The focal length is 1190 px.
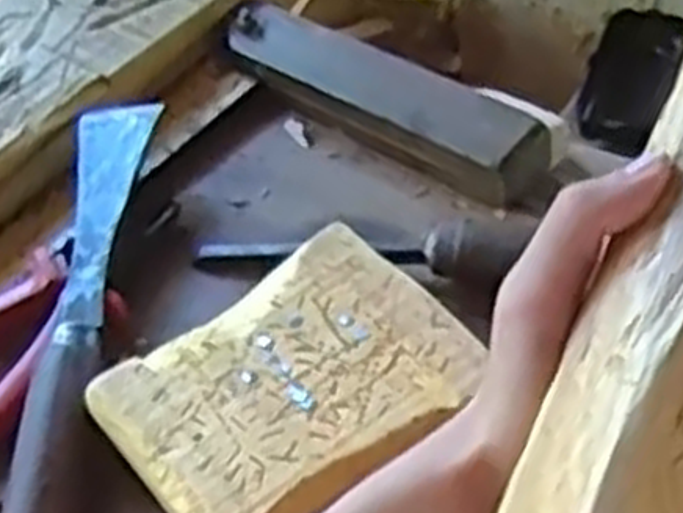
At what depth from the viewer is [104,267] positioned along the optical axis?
0.535 m

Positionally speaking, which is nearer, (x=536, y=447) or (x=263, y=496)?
(x=536, y=447)

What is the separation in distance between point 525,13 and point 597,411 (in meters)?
0.568

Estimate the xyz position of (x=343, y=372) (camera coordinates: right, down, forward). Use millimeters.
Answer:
(1, 45, 456)

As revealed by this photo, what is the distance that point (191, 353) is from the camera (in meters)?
0.474

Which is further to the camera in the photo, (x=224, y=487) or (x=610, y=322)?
(x=224, y=487)

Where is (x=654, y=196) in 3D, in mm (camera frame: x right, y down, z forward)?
(92, -18, 352)

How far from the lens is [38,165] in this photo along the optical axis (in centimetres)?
59.8

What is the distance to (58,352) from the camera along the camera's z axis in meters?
0.499

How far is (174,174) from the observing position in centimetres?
60.3

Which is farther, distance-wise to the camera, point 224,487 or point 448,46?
point 448,46

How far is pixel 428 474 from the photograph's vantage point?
366 mm

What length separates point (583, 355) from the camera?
0.339 meters

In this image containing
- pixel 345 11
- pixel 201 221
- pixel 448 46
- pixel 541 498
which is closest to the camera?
pixel 541 498

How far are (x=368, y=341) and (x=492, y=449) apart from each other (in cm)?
11.6

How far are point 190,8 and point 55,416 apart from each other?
0.263 metres

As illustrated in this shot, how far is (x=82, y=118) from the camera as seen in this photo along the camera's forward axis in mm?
594

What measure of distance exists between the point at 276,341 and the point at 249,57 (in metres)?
0.215

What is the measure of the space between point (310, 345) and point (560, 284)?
143 mm

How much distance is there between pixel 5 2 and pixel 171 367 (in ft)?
0.955

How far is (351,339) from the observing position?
467 millimetres

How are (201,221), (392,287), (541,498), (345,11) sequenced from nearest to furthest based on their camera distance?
1. (541,498)
2. (392,287)
3. (201,221)
4. (345,11)

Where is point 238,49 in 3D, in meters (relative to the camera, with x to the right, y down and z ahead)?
(-0.054, -0.108, 0.638)
